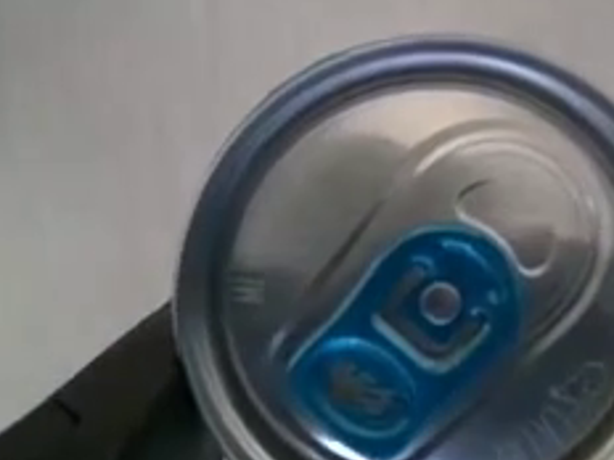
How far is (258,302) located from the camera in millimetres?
77

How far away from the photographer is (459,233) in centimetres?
7.5

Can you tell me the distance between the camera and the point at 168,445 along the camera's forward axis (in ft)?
0.252

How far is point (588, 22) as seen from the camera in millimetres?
259

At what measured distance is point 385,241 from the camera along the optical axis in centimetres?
7.6

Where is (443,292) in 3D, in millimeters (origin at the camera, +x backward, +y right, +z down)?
(-74, 12, 5)

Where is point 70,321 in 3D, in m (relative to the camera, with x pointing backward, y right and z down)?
(-0.263, -0.071, 0.027)

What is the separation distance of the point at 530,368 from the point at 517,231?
0.039ft

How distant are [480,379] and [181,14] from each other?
0.229 m

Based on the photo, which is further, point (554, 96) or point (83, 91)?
point (83, 91)

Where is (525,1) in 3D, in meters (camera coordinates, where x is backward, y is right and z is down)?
(-0.263, 0.069, -0.072)

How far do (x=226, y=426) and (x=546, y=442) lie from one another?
27mm

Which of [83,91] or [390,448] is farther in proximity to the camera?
[83,91]

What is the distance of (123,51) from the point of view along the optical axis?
0.279m

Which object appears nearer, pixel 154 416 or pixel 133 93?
pixel 154 416

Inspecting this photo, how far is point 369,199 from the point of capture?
77mm

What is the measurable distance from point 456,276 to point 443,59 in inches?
0.80

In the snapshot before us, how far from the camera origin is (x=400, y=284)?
0.075 metres

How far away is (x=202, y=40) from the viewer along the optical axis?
27.6 cm

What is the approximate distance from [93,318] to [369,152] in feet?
0.657
